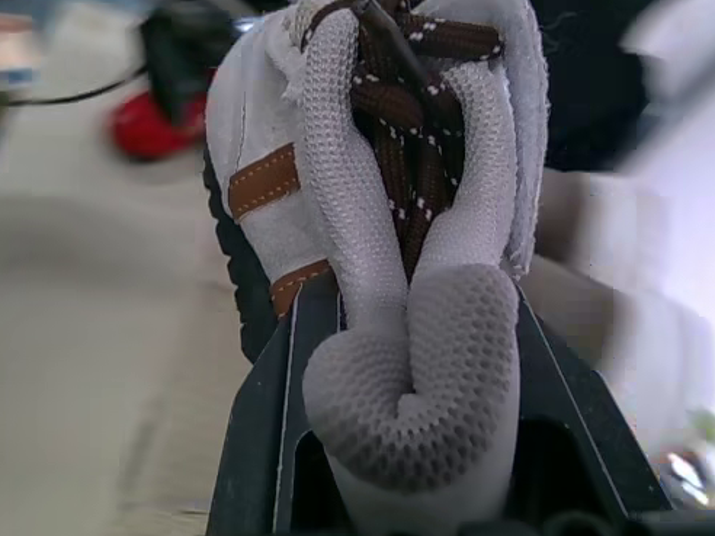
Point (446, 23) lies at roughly 8cm from the camera.
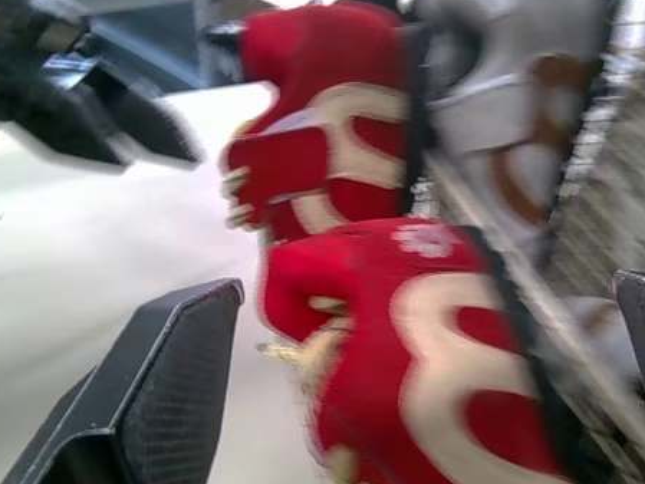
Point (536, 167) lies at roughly 22cm from the camera.
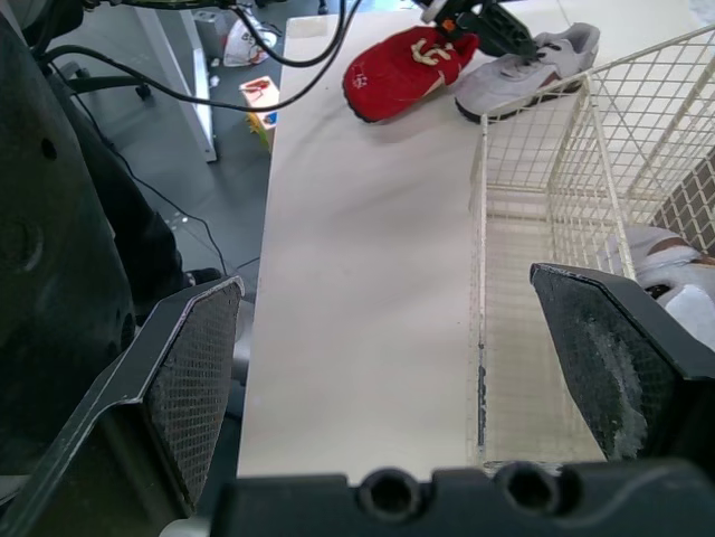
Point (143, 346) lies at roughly 7cm from the camera.
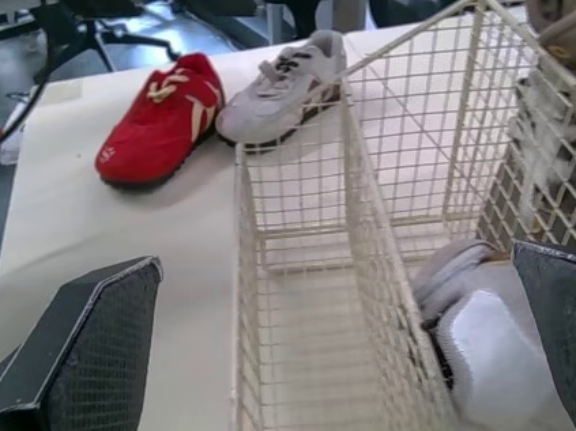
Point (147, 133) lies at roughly 48cm from the camera.
